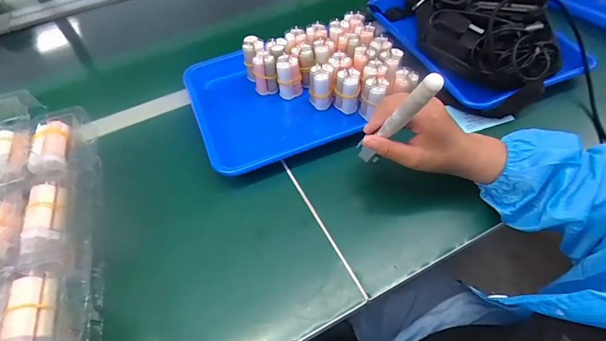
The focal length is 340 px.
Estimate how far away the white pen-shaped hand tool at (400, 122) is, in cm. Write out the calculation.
Edge pixels: (361, 158), (442, 76)
Real size across the view ≈ 12.0 cm
Size in the image = √((442 − 361)² + (158 − 76)²) = 115 px
Distance = focal length × real size ÷ size in the image = 340 × 12.0 ÷ 115 = 35.5 cm
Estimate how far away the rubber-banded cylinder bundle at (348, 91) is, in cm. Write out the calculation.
Edge pixels: (347, 68), (346, 114)
Real size across the view ≈ 6.9 cm
Size in the image = √((347 − 346)² + (114 − 68)²) = 46 px
Distance = focal length × real size ÷ size in the image = 340 × 6.9 ÷ 46 = 51.0 cm
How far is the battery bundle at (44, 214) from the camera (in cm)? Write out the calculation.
Edge pixels: (48, 183), (40, 252)
Real size across the view ≈ 6.8 cm
Size in the image = √((48 − 40)² + (252 − 183)²) = 69 px
Distance = focal length × real size ÷ size in the image = 340 × 6.8 ÷ 69 = 33.5 cm
